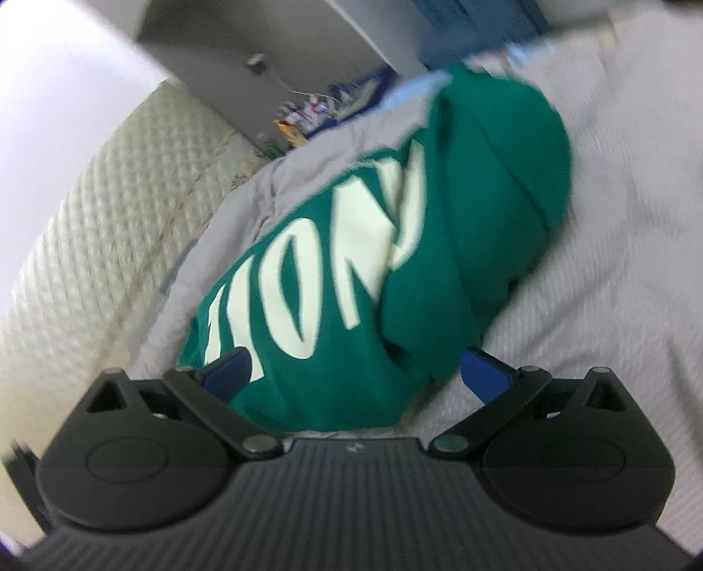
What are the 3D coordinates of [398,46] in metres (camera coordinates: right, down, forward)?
(0.186, -0.982, 1.196)

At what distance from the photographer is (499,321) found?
187 mm

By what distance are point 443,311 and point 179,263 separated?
2.651 feet

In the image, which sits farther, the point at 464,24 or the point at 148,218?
the point at 464,24

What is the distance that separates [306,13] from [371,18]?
0.297m

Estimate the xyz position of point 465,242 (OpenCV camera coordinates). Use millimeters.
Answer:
(57, -13, 164)

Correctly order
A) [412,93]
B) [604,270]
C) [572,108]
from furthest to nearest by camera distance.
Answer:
[412,93] → [572,108] → [604,270]

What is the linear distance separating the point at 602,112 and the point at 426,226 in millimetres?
201

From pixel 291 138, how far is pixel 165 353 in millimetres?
915

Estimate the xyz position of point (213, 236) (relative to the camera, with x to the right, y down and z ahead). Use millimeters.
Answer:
(-314, -68, 667)

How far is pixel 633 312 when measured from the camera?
12.4cm

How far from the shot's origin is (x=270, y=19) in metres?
1.037

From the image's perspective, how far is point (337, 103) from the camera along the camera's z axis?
1.165 m

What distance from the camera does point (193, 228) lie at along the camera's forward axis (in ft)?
3.118

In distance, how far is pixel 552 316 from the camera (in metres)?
0.162

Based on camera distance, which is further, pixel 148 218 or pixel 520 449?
pixel 148 218

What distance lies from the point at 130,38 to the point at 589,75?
1430 millimetres

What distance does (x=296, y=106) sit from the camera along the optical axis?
1.335m

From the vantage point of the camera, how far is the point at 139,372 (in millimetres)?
535

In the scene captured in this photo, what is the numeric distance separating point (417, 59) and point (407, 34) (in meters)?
0.172

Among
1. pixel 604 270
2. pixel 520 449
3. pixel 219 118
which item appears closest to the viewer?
pixel 520 449

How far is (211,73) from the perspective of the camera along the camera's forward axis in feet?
3.507

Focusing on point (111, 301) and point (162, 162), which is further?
point (162, 162)
